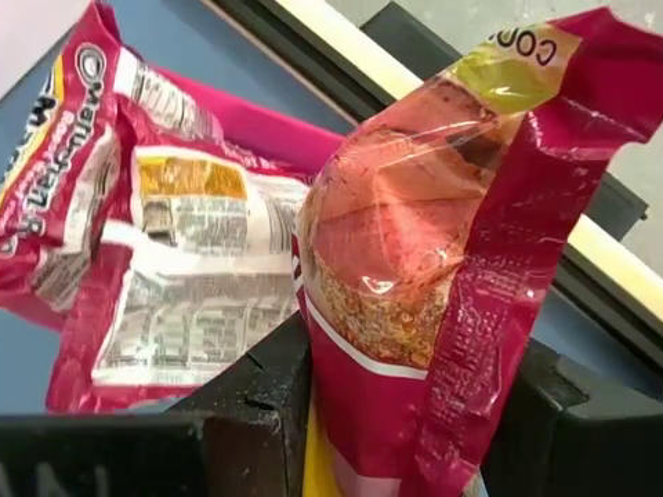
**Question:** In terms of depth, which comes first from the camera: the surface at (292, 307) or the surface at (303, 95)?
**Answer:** the surface at (292, 307)

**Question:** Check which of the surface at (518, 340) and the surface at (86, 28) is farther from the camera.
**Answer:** the surface at (86, 28)

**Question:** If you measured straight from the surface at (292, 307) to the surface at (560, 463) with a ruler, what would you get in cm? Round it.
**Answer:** roughly 14 cm

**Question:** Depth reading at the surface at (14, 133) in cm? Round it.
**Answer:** roughly 29 cm

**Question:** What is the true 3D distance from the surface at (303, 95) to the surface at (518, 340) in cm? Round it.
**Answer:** roughly 24 cm

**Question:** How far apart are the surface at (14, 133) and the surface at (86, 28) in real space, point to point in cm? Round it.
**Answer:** roughly 15 cm

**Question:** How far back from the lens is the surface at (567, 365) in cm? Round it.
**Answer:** roughly 7 cm

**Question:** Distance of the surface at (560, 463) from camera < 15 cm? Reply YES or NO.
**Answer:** YES

